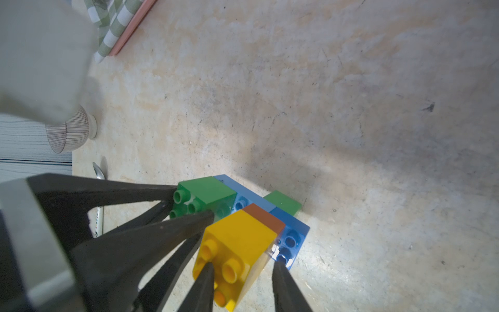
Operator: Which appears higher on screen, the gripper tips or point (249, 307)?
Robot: The gripper tips
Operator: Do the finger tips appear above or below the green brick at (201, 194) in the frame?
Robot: Below
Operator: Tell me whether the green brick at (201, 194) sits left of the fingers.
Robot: Yes
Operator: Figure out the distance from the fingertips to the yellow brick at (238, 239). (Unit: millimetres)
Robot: About 18 millimetres
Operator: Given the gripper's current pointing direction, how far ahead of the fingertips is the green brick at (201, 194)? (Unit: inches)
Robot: About 1.6 inches
